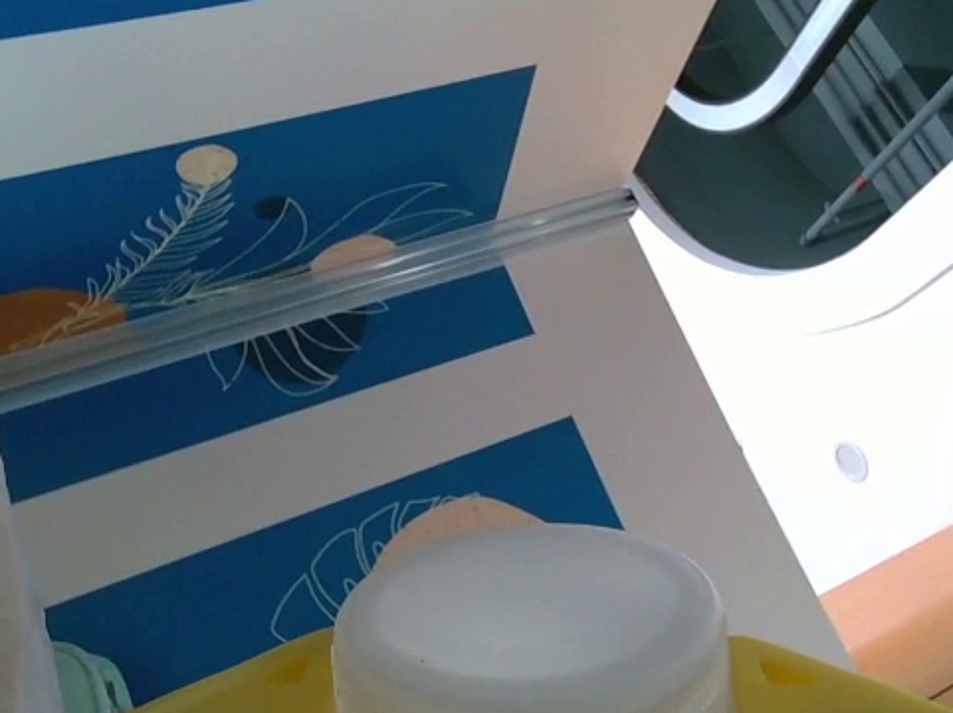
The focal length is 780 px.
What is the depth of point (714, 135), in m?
2.67
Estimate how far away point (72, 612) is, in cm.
73.9
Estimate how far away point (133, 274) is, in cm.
74.5
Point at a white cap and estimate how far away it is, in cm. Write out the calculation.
Position in the image: (528, 648)
Opposite edges: (335, 694), (732, 694)
Span in pixels = 732 - 335 = 397 px
Physical span ~ 3.5 cm
Depth = focal length * physical span / span in pixels = 780 * 3.5 / 397 = 6.9 cm
